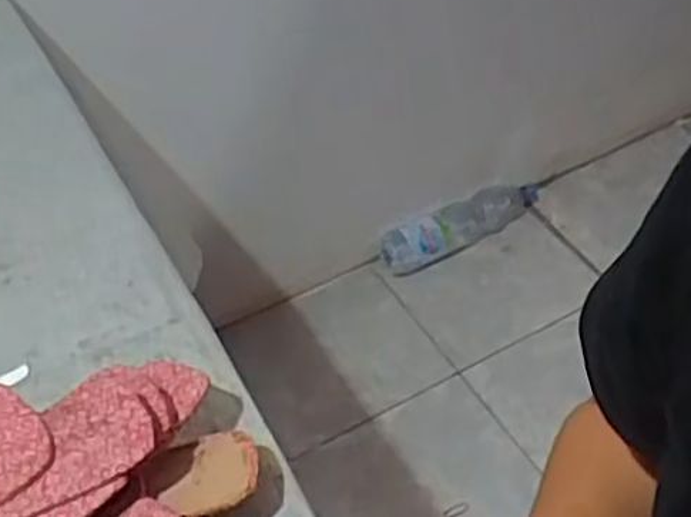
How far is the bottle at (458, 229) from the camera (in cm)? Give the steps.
Edge pixels: (382, 260), (537, 191)
Actual size ≈ 33.5 cm
Apparent size = √((537 - 382)² + (260 - 191)²) = 170 px
Focal length ≈ 910 px
Depth = focal length · actual size / apparent size = 910 · 33.5 / 170 = 179.3 cm
